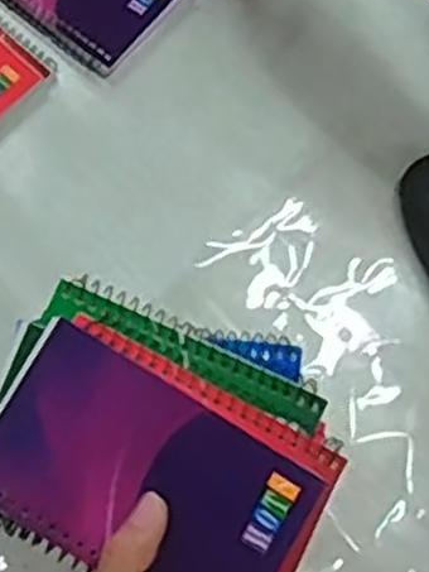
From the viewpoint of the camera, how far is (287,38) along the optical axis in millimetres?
579

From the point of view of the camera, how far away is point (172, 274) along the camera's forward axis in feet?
1.714

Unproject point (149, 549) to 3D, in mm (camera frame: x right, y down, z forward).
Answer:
(-26, 104, 368)

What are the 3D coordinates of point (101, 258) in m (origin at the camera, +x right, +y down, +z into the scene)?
(-0.066, -0.016, 0.524)

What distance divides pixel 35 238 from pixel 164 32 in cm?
15.7

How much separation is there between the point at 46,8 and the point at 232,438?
0.321 meters

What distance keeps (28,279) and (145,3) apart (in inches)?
7.57

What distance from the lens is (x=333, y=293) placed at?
21.00 inches

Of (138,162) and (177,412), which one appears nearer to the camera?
(177,412)

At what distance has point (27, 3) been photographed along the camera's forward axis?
0.567m

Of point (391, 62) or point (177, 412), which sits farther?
point (391, 62)

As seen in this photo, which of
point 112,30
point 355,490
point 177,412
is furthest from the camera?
point 112,30

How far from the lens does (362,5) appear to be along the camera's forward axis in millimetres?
587

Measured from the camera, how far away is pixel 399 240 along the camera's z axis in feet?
1.791

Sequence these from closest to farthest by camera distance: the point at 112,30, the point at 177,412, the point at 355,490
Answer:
the point at 177,412 → the point at 355,490 → the point at 112,30

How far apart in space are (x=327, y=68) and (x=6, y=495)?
338mm

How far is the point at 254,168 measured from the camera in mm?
555

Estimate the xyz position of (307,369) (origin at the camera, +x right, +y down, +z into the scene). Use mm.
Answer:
(51, 46, 517)

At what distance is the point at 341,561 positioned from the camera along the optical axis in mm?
492

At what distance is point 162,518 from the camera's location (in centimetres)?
37.2

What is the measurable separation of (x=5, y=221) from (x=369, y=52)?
253 mm

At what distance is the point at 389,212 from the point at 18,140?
0.744 feet
